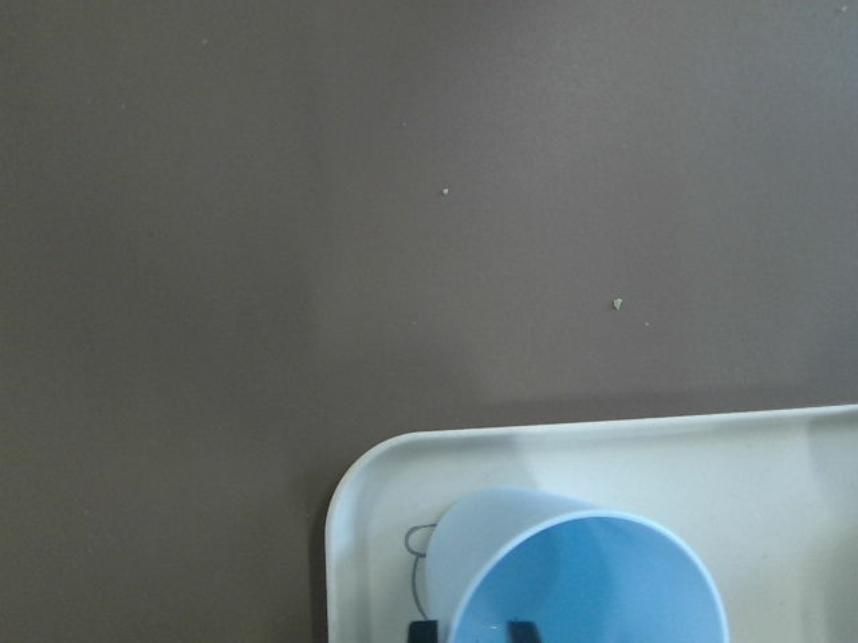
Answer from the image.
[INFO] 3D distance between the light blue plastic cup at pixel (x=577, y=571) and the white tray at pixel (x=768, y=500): 9.4 cm
